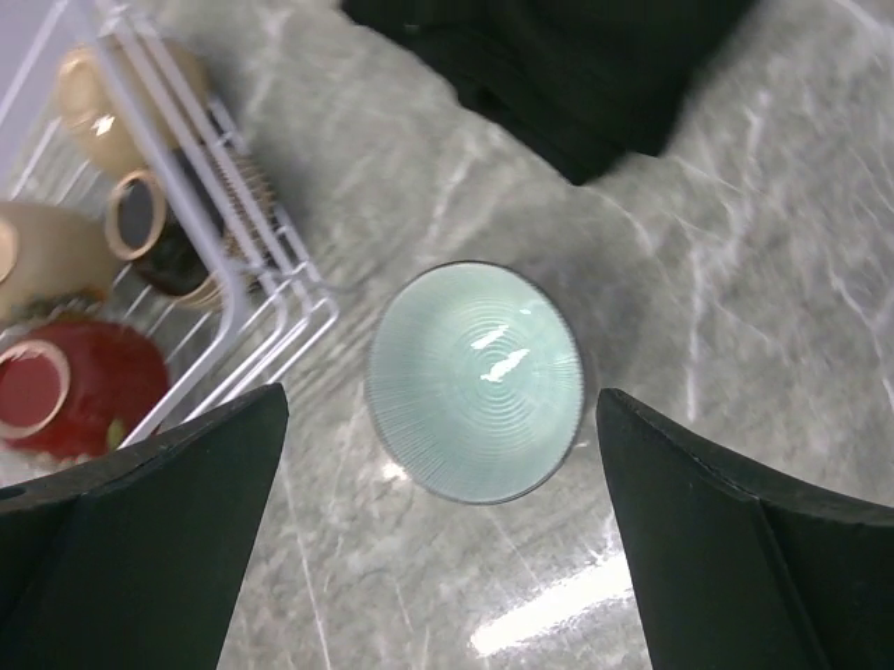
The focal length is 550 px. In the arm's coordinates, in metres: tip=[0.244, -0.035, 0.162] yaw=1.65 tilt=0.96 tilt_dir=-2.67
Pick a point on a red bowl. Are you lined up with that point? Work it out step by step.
Red bowl: at (81, 383)
Spot straight below the gripper: (569, 369)
Offset right in the picture: about -0.304 m
Offset up in the picture: about -0.018 m
Picture right, in the arm's axes = (cos(yaw), sin(yaw)) = (cos(1.65), sin(1.65)) = (-0.079, 0.997)
Picture up, in the arm's axes = (-sin(yaw), cos(yaw)) = (-0.997, -0.079)
Move = offset right * picture right + offset up * picture up = -0.304 * (-0.079, 0.997) + (-0.018) * (-0.997, -0.079) = (0.042, -0.302) m
New position = tip + move = (0.244, -0.035) + (0.042, -0.302) = (0.286, -0.337) m
Length of the move = sqrt(0.042^2 + (-0.302)^2) = 0.305 m
Lined up (within 0.02 m)? 0.305 >= 0.02, so no
